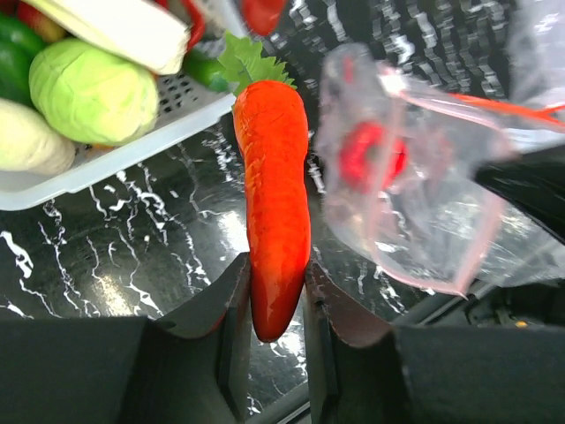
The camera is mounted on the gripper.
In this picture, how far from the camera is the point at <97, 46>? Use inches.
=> ~10.6 in
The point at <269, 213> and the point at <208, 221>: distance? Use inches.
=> ~11.4 in
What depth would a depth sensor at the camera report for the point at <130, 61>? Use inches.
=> ~11.0 in
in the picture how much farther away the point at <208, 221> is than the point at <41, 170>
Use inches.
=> ~4.6 in
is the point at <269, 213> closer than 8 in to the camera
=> yep
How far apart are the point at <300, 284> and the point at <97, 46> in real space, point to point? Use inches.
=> ~10.3 in
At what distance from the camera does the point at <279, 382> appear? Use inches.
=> ~17.3 in
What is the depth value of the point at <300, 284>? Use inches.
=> ~5.0 in
